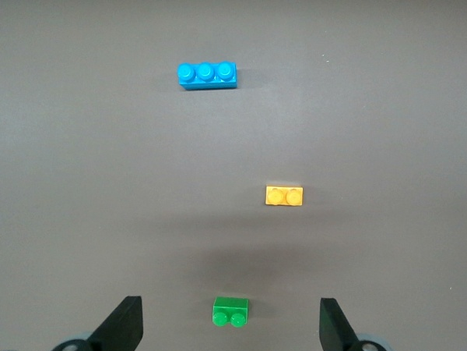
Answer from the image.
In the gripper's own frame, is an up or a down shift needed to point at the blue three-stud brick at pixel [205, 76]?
Up.
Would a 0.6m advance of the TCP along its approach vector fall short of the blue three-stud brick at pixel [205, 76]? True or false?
False.
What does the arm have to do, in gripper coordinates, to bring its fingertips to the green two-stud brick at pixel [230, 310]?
0.03m left; 0.19m down; 0.37m forward.
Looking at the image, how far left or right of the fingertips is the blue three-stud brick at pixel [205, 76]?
0.06m left.
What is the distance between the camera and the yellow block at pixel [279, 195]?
0.51m.
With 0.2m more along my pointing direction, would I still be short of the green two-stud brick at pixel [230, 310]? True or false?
True.
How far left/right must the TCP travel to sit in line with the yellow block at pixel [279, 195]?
0.06m right.
